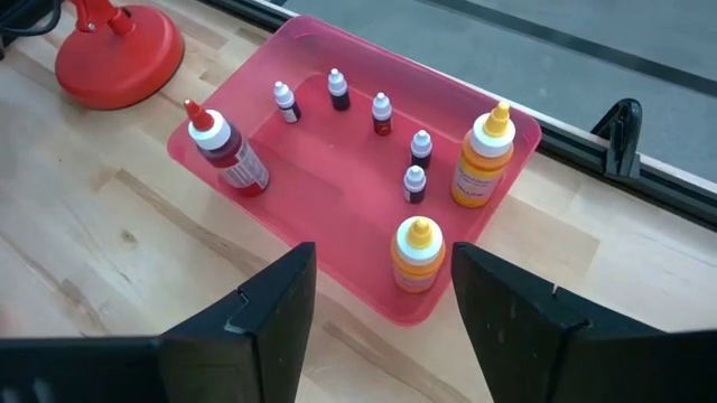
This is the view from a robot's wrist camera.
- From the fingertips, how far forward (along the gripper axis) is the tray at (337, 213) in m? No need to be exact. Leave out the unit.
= 0.21
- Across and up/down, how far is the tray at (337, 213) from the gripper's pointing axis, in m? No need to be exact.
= 0.03 left / 0.07 down
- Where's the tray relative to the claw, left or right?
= left
